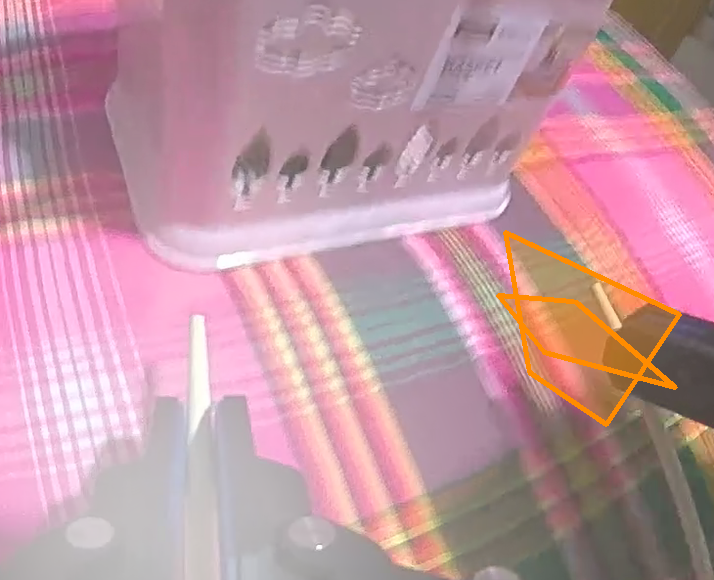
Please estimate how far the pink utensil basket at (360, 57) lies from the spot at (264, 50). 2.6 cm.
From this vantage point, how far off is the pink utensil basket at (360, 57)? 14.1 cm.
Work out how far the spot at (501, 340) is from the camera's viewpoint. 19.8 cm.
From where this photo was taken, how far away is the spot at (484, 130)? 19.3 cm.
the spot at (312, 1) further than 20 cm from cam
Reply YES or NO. NO.
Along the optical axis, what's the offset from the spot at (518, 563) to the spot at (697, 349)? -2.4 cm.
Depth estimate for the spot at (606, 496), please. 17.8 cm.
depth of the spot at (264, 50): 12.7 cm.
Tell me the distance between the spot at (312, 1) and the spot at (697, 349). 12.3 cm.
